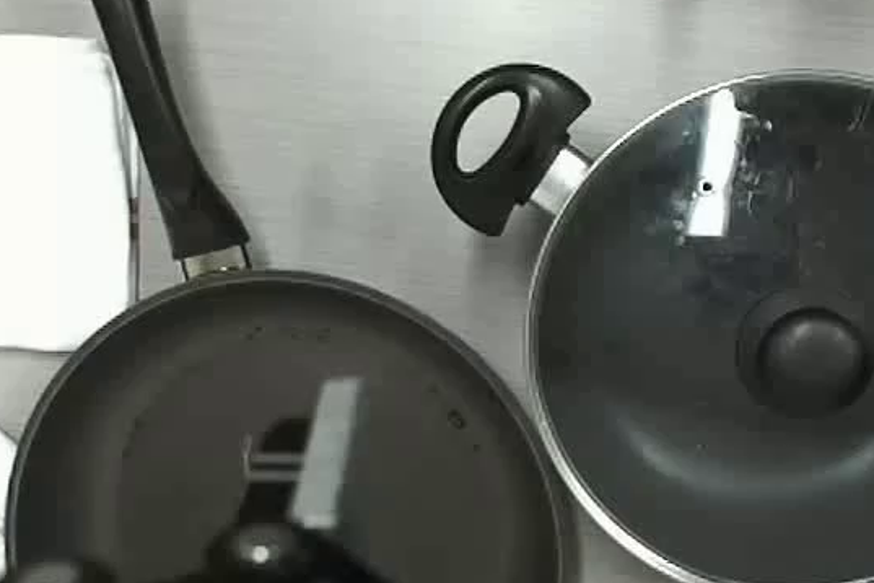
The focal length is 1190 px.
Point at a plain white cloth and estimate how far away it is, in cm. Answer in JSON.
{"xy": [7, 179], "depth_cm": 69.7}
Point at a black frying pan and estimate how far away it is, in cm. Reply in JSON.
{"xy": [209, 363], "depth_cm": 69.2}
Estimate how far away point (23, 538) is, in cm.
65.1
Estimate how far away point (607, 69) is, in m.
0.64
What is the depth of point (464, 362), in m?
0.62
